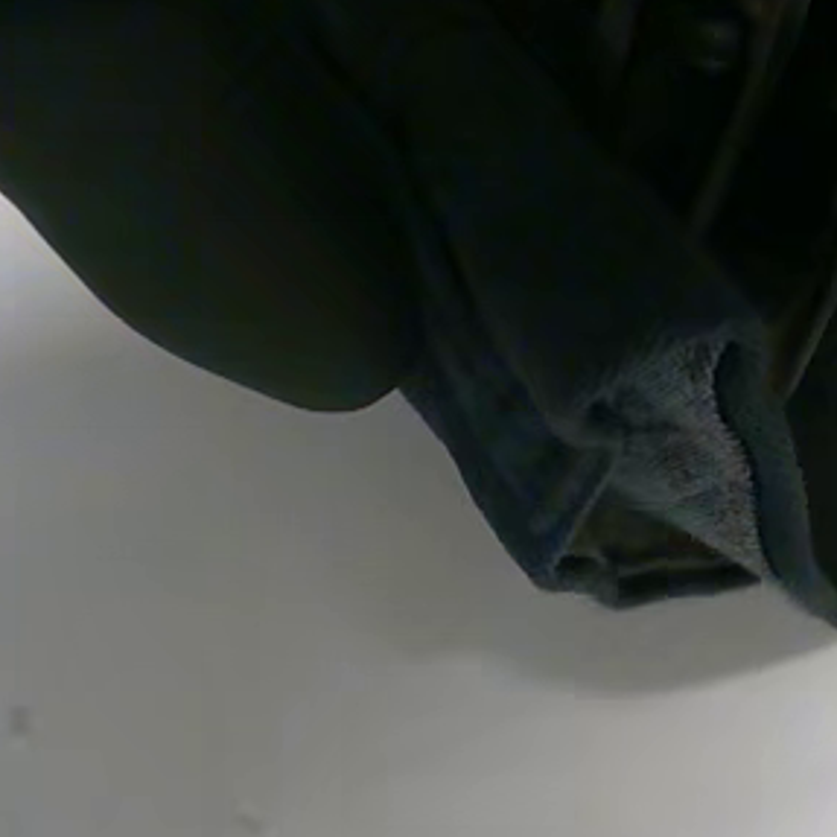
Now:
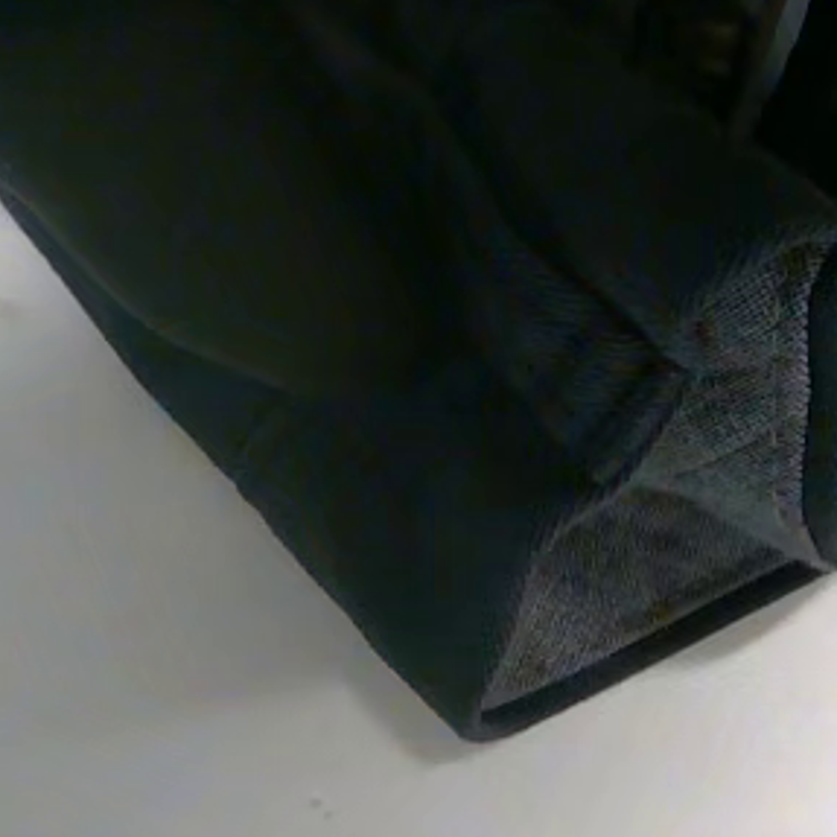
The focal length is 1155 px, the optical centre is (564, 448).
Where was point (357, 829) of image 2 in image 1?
[498, 674]
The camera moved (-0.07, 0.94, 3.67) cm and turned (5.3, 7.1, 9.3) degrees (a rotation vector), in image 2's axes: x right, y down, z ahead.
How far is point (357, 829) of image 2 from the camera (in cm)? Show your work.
Match in image 1: (498, 674)
Lens distortion: small
Without the rotation = (498, 674) rotated by (-5.3, -7.1, -9.3) degrees = (398, 811)
Disparity in x = 398 − 357 = 41 px
Pixels from centre = 398 − 564 = -166 px
Depth = (focal length × move right − pixels from centre × move ahead) ÷ disparity = (1155 × (-0.07) − (-166) × 3.67) ÷ 41 = (-80.85 − (-609.22)) ÷ 41 = 528.37 ÷ 41 = 12.9 cm
